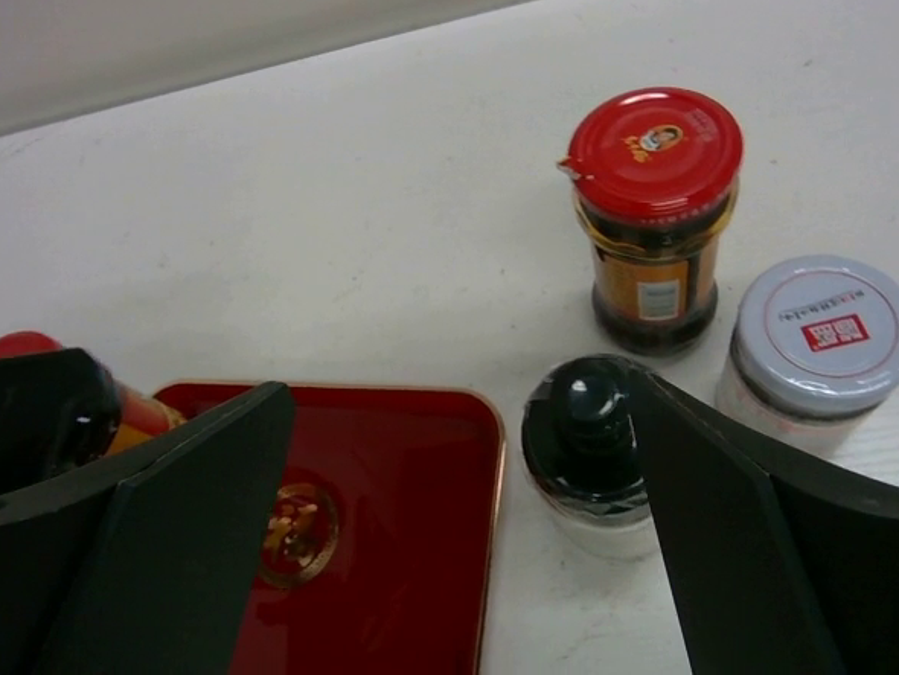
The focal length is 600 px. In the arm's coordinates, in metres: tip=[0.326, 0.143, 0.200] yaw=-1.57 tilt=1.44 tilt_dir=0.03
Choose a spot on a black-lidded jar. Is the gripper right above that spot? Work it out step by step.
Black-lidded jar: pixel (579, 447)
Where the gripper would land: (528, 484)
Error right in the image ≈ 0.022 m
Error up in the image ≈ 0.004 m
Image right, in the arm's axes = (cos(yaw), sin(yaw)) = (cos(-1.57), sin(-1.57)) = (0.001, -1.000)
Image up, in the arm's axes = (-sin(yaw), cos(yaw)) = (1.000, 0.001)
Move = error right × image right + error up × image up = 0.022 × (0.001, -1.000) + 0.004 × (1.000, 0.001) = (0.004, -0.022) m
New position = tip + move = (0.326, 0.143) + (0.004, -0.022) = (0.330, 0.121) m
Distance to move = √(0.004² + (-0.022)²) = 0.022 m
Lined up (within 0.02 m)? 0.022 ≥ 0.02, so no
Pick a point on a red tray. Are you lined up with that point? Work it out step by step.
Red tray: pixel (371, 584)
Where the gripper would land: (528, 484)
Error right in the image ≈ -0.103 m
Error up in the image ≈ -0.017 m
Image right, in the arm's axes = (cos(yaw), sin(yaw)) = (cos(-1.57), sin(-1.57)) = (0.001, -1.000)
Image up, in the arm's axes = (-sin(yaw), cos(yaw)) = (1.000, 0.001)
Move = error right × image right + error up × image up = -0.103 × (0.001, -1.000) + (-0.017) × (1.000, 0.001) = (-0.017, 0.103) m
New position = tip + move = (0.326, 0.143) + (-0.017, 0.103) = (0.309, 0.246) m
Distance to move = √((-0.017)² + 0.103²) = 0.104 m
Lined up (within 0.02 m)? 0.104 ≥ 0.02, so no
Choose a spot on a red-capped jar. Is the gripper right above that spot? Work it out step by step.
Red-capped jar: pixel (651, 163)
Where the gripper would land: (528, 484)
Error right in the image ≈ 0.061 m
Error up in the image ≈ 0.103 m
Image right, in the arm's axes = (cos(yaw), sin(yaw)) = (cos(-1.57), sin(-1.57)) = (0.001, -1.000)
Image up, in the arm's axes = (-sin(yaw), cos(yaw)) = (1.000, 0.001)
Move = error right × image right + error up × image up = 0.061 × (0.001, -1.000) + 0.103 × (1.000, 0.001) = (0.103, -0.061) m
New position = tip + move = (0.326, 0.143) + (0.103, -0.061) = (0.429, 0.082) m
Distance to move = √(0.103² + (-0.061)²) = 0.120 m
Lined up (within 0.02 m)? 0.120 ≥ 0.02, so no
